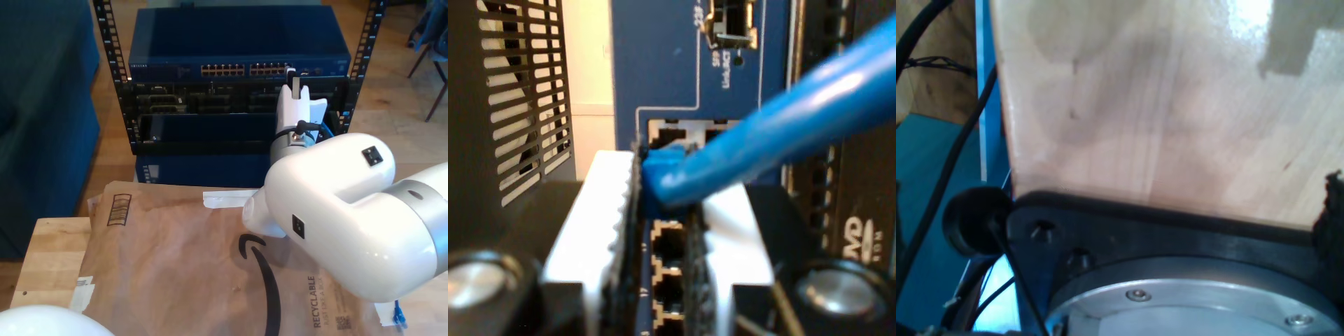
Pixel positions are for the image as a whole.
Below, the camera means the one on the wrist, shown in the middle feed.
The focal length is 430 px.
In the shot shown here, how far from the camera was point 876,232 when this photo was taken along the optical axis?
0.106 m

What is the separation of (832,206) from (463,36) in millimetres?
305

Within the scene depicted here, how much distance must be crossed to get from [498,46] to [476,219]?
14.6 cm

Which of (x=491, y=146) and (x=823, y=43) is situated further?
(x=491, y=146)

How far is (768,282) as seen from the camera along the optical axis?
0.216 feet

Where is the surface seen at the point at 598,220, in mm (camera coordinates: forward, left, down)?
(80, 15, 10)

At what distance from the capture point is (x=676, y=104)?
115 mm

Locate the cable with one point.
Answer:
[783,133]

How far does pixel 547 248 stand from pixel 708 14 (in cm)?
7.0

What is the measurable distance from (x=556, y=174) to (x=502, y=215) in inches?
5.29

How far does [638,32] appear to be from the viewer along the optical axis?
11.1 centimetres

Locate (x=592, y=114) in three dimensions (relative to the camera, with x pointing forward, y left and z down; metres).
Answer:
(2.140, 0.421, -0.264)

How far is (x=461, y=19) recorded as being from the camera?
0.311m

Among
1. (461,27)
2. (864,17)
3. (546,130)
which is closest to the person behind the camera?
(864,17)

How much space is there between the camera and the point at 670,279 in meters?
0.133

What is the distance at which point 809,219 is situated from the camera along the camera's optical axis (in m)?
0.108

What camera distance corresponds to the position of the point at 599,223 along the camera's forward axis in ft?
0.262
